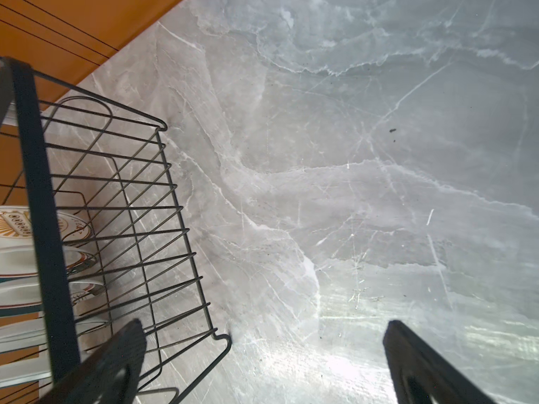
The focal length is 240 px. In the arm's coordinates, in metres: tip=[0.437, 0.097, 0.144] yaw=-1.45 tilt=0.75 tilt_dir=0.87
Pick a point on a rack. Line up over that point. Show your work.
Rack: pixel (117, 196)
Where the gripper would land: (344, 267)
Gap right in the image ~ -0.374 m
Gap up in the image ~ 0.069 m
Image right, in the arm's axes = (cos(yaw), sin(yaw)) = (cos(-1.45), sin(-1.45)) = (0.121, -0.993)
Image up, in the arm's axes = (-sin(yaw), cos(yaw)) = (0.993, 0.121)
Move = gap right * image right + gap up * image up = -0.374 * (0.121, -0.993) + 0.069 * (0.993, 0.121) = (0.023, 0.380) m
New position = tip + move = (0.437, 0.097) + (0.023, 0.380) = (0.460, 0.477) m
Length of the move = sqrt(0.023**2 + 0.380**2) = 0.381 m
Lined up already (within 0.02 m)? 0.381 >= 0.02, so no
